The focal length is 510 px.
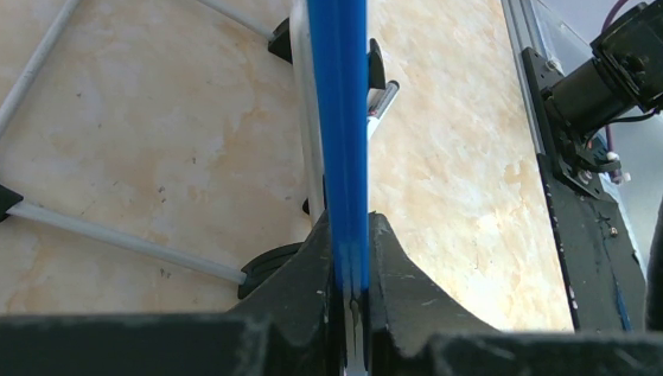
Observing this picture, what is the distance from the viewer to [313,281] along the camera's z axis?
3.39 inches

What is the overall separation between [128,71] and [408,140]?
17.8 centimetres

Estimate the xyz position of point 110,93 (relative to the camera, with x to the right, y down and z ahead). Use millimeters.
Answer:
(-91, -40, 214)

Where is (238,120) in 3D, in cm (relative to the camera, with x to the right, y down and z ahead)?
(-4.5, -3.3, 25.1)

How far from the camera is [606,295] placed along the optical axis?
15.22 inches

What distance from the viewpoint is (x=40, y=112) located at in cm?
19.2

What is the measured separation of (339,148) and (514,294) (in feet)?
0.936

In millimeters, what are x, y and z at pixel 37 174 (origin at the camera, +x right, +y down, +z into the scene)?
(-101, -5, 180)

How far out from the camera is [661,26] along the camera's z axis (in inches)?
16.01

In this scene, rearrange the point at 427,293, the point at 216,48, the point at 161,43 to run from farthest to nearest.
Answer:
1. the point at 216,48
2. the point at 161,43
3. the point at 427,293

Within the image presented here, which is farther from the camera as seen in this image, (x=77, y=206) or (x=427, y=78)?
(x=427, y=78)

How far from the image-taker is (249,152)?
0.245 m

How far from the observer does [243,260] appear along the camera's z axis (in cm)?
21.4

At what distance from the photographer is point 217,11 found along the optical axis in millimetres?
283

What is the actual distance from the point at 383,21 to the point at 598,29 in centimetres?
54.0

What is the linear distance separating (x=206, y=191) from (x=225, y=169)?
1.7 cm

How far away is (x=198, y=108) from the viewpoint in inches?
9.40

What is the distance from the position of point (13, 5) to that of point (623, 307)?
43.1 centimetres

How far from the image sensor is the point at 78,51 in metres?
0.215

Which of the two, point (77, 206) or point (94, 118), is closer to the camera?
point (77, 206)

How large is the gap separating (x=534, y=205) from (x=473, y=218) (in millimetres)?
91

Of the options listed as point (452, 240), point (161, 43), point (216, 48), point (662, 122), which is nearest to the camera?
point (161, 43)

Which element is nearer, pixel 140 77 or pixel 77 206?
pixel 77 206
